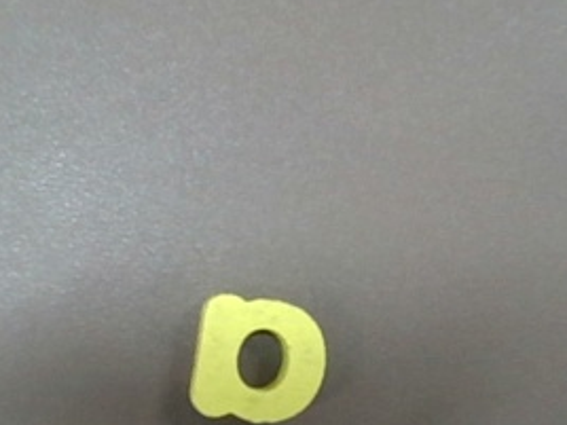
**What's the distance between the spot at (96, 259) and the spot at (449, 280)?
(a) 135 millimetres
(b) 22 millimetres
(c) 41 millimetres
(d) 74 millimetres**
d

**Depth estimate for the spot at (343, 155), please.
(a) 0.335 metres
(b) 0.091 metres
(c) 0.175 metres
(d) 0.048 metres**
c

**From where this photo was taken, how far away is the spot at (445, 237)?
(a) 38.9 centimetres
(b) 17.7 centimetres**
b

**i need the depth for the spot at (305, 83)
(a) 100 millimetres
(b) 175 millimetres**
b

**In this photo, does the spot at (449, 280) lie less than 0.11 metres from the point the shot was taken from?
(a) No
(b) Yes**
a

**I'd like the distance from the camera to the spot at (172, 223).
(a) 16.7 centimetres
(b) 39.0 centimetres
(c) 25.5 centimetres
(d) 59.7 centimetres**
a

